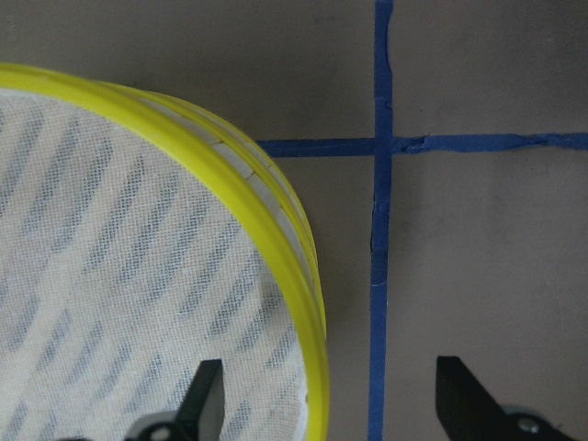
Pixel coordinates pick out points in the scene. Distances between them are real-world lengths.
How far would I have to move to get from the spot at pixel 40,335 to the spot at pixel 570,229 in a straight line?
28.2 centimetres or so.
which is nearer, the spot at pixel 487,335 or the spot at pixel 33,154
The spot at pixel 33,154 is nearer.
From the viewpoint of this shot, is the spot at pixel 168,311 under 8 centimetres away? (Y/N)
N
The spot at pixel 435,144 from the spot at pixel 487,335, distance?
They're about 12.5 centimetres apart.
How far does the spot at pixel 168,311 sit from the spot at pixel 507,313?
roughly 20.5 centimetres
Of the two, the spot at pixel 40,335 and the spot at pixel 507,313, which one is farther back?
The spot at pixel 507,313 is further away.
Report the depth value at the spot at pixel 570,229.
Estimated at 25.1 centimetres.
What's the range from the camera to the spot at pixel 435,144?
Depth: 24.0 centimetres.
